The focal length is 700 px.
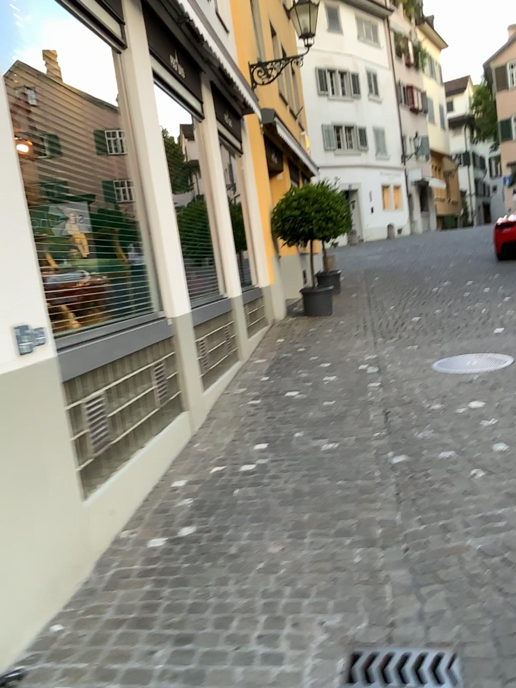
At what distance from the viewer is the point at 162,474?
454 cm

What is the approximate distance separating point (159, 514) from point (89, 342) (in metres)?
1.02

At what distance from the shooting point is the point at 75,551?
3151 millimetres

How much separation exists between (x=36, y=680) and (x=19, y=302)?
146 cm

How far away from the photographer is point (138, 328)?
455 cm

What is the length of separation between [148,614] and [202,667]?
1.52 ft

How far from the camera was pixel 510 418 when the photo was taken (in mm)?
4723

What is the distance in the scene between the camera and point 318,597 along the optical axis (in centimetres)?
280

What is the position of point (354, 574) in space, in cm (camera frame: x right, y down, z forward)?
(41, 98, 297)

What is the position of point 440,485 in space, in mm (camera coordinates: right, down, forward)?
(1002, 772, 3815)

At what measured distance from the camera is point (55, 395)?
3.12 metres

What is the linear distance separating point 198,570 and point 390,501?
1.14 m

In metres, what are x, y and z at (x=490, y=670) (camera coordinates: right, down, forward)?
(0.74, 1.04, 2.20)

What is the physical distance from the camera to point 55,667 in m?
2.44

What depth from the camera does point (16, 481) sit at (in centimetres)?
271

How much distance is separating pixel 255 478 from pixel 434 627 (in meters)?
1.91

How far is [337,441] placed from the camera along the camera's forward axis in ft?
15.7
